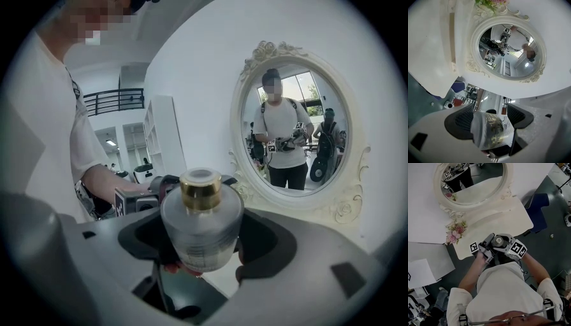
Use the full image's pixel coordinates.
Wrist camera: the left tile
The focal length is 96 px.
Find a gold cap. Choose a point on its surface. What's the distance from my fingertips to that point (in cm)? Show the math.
Where the fingertips would meet: pixel (198, 207), depth: about 10.7 cm
Gold cap: pixel (201, 189), depth: about 5.7 cm
Ahead = object depth - fingertip depth = 5.7 - 10.7 = -5.0 cm
Right of the fingertips: about 0.5 cm
Down from the fingertips: about -3.6 cm
Distance = sqrt(ahead^2 + right^2 + down^2) = sqrt((-5.0)^2 + 0.5^2 + (-3.6)^2) = 6.2 cm
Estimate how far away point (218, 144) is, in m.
0.594
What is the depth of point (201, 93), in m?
0.590
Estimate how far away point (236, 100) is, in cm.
38.8
